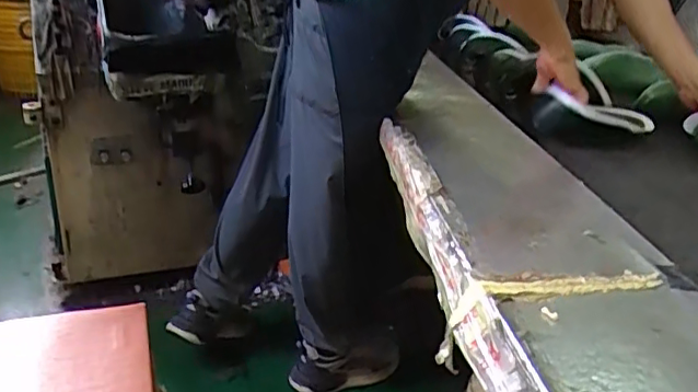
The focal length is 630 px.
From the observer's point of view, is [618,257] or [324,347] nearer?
[618,257]

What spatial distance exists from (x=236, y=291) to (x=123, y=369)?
740mm

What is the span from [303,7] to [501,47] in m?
0.57

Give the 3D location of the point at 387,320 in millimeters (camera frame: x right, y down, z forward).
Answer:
(104, 334, 1696)

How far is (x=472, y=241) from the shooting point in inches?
29.17

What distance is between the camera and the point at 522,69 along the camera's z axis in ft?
4.98

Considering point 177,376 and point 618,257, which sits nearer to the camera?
point 618,257

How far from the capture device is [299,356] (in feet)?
4.85

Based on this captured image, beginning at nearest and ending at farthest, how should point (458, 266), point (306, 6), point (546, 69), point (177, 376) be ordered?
point (458, 266), point (546, 69), point (306, 6), point (177, 376)

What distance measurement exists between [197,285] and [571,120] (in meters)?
0.94

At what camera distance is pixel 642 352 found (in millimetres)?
556

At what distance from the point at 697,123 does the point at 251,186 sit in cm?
96.4

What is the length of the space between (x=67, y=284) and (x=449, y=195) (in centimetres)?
140.7

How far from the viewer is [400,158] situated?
99.5 centimetres

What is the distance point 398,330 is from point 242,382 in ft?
1.55

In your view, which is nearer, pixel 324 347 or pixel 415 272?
pixel 324 347

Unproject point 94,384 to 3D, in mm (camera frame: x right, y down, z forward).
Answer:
(-297, 221, 738)

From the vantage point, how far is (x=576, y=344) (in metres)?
0.56

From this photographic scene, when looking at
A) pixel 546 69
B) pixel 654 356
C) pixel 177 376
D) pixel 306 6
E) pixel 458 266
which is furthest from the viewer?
pixel 177 376

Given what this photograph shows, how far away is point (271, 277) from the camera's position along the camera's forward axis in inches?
73.86

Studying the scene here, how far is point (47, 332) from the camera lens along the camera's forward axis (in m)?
0.82

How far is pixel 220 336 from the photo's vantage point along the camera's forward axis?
1.57 m

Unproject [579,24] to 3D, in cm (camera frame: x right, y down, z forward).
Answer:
(85.8, -63.8, 235.3)
